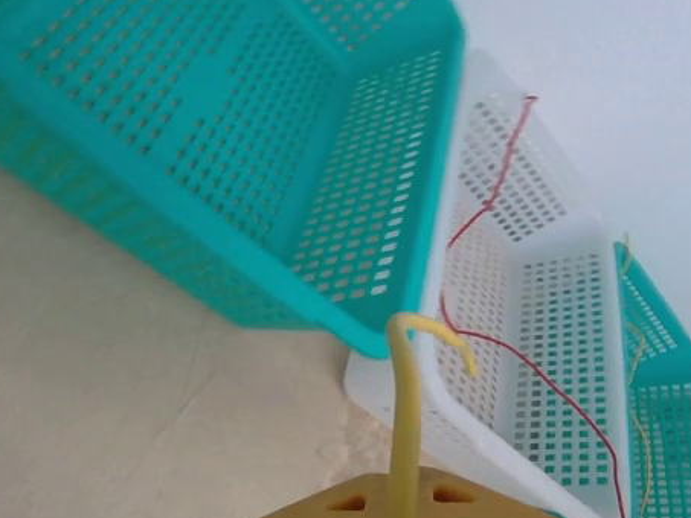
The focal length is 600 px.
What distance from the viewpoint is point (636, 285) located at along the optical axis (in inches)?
26.21

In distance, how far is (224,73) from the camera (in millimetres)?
420

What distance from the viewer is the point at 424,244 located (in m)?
0.344

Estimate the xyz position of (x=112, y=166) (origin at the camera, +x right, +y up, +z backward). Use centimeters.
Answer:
(-8.2, 3.2, -21.7)

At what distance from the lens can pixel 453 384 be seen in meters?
0.490

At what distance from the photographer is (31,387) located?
27.2cm

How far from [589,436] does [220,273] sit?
0.351m

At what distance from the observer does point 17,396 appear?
0.267 meters

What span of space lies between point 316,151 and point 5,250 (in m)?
0.239

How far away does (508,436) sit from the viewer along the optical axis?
512 mm

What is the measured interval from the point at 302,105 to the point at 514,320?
0.301 metres

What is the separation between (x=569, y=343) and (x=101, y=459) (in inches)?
16.62

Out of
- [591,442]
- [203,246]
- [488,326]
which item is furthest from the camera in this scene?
[488,326]

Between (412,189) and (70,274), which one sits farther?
(412,189)

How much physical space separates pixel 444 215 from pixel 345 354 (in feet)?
0.403

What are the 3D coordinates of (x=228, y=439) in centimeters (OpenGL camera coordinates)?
(-6.5, -10.1, -33.2)

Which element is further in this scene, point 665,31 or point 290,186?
point 665,31

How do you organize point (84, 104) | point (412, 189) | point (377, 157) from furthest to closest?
1. point (377, 157)
2. point (412, 189)
3. point (84, 104)

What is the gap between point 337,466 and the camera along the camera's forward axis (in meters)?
0.381

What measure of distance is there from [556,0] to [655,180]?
0.237 meters

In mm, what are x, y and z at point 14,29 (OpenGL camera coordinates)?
(-167, 116, -317)

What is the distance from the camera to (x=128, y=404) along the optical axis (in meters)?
0.300

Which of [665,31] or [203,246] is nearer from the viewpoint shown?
[203,246]
